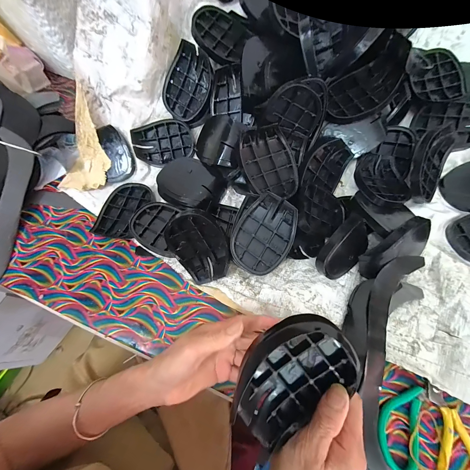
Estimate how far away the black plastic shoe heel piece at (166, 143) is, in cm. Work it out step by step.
Edges: (134, 152), (192, 132)
Real size ≈ 12.4 cm
Size in pixels = √((192 − 134)² + (152 − 132)²) = 61 px
Focal length ≈ 220 px
Distance from the camera = focal length × real size ÷ size in pixels = 220 × 12.4 ÷ 61 = 44.7 cm
